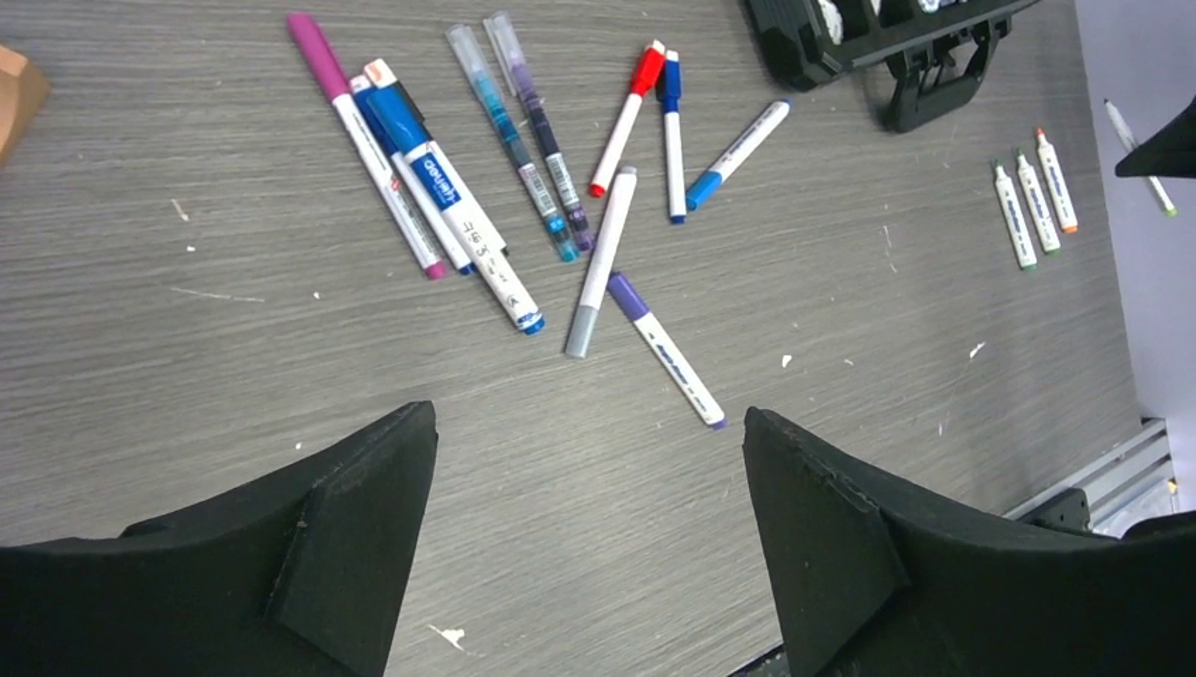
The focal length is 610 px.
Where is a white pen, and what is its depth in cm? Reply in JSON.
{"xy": [625, 182], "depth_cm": 36.9}
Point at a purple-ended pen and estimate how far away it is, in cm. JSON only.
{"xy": [629, 299], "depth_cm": 37.0}
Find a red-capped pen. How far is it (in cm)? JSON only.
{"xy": [649, 66], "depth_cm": 37.9}
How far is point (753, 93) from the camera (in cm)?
43.5
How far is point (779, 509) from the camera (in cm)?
11.9
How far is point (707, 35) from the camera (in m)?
0.418
